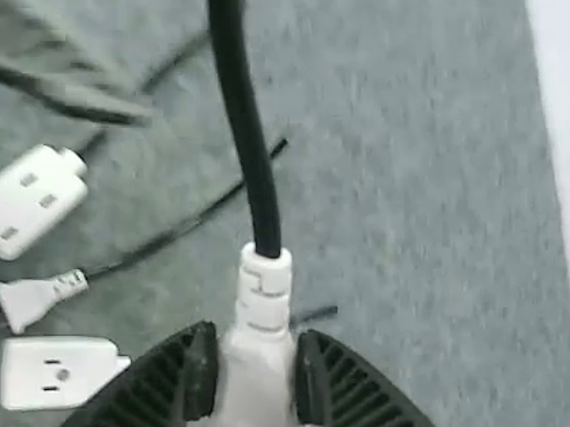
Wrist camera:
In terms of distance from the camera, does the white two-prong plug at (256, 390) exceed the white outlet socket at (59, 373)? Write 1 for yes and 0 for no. 0
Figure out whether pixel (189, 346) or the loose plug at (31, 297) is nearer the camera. Pixel (189, 346).
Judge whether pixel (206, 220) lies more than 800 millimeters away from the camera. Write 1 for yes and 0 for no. 0
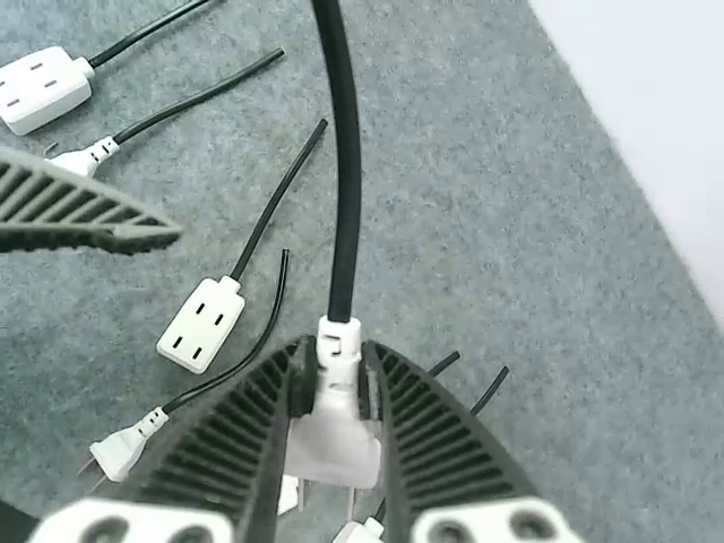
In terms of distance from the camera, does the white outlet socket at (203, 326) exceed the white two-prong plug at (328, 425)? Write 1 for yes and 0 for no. 1
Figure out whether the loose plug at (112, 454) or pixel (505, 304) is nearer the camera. The loose plug at (112, 454).
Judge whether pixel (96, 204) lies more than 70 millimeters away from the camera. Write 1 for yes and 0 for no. 1
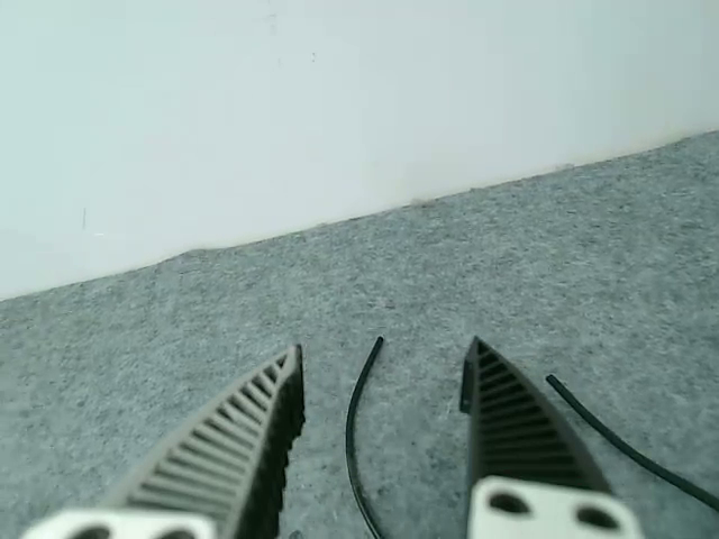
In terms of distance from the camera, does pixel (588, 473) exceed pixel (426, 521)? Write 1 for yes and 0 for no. 0
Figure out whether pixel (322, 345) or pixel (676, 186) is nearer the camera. Pixel (322, 345).
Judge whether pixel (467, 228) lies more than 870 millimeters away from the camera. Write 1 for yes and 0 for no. 0
